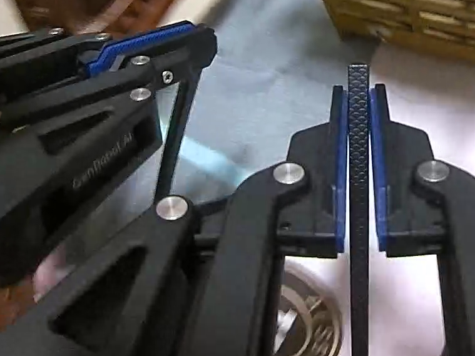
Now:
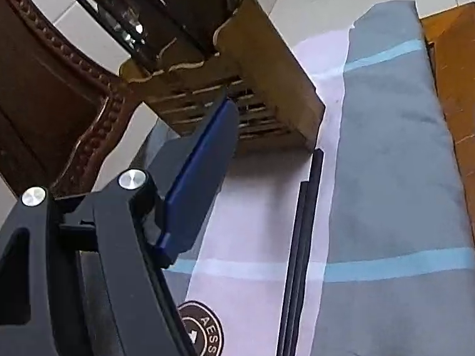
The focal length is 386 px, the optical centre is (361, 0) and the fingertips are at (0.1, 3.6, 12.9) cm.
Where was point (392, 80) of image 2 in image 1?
out of view
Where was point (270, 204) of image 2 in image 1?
[449, 141]
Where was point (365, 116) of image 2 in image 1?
out of view
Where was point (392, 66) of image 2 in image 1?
out of view
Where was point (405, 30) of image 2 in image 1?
out of view
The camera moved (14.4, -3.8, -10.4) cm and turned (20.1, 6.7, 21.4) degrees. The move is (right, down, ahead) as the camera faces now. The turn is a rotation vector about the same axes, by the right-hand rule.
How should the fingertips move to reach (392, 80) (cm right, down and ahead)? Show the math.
In image 1: out of view, so can't triangulate
Depth ≈ 33.6 cm
Right of the camera = (x − centre x) × depth / focal length = (392 − 361) × 33.6 / 386 = 2.7 cm
Down from the camera = (y − centre y) × depth / focal length = (80 − 0) × 33.6 / 386 = 7.0 cm
Offset = (right, down, depth) − fingertips = (2.7, 7.0, 33.6) − (0.1, 3.6, 12.9) = (2.6, 3.4, 20.7) cm
Between the fingers? no
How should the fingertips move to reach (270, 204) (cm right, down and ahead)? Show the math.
In image 1: (449, 141)
Lens distortion: too large to triangulate
Depth ≈ 28.1 cm
Right of the camera ≈ -7.5 cm
Down from the camera ≈ 16.9 cm
Offset = (right, down, depth) − fingertips = (-7.5, 16.9, 28.1) − (0.1, 3.6, 12.9) = (-7.6, 13.3, 15.2) cm
Between the fingers? no
